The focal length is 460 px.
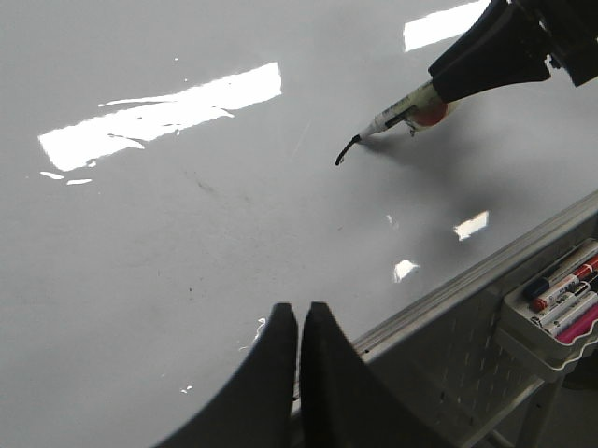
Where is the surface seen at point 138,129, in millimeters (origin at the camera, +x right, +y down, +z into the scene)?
(-108, -51, 310)

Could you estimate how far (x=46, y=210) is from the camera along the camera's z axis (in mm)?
276

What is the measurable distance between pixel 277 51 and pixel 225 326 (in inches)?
8.44

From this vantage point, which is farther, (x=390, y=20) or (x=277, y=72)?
(x=390, y=20)

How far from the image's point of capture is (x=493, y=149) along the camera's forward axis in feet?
1.398

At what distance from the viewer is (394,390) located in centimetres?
44.0

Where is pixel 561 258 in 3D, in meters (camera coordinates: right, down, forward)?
(0.341, 0.069, 0.607)

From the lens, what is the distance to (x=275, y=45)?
0.368m

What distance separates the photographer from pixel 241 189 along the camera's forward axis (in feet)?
1.064

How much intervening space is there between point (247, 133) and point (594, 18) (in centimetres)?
22.8

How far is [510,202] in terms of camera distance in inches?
16.42

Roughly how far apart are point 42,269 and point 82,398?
0.076 m

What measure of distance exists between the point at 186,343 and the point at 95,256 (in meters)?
0.076

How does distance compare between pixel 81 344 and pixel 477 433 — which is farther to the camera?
pixel 477 433

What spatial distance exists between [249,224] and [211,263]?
0.038 m

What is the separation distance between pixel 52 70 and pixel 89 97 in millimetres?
27

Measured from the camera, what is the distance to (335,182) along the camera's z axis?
1.159 feet

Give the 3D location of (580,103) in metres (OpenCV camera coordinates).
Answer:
(0.299, -0.109, 0.495)

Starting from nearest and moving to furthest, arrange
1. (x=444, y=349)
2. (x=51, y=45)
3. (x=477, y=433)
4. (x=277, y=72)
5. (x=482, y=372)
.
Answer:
(x=51, y=45) < (x=277, y=72) < (x=444, y=349) < (x=482, y=372) < (x=477, y=433)

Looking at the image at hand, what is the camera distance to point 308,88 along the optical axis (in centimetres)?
36.9

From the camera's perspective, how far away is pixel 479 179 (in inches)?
16.14

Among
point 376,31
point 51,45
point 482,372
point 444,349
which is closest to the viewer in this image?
point 51,45

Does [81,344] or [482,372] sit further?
[482,372]
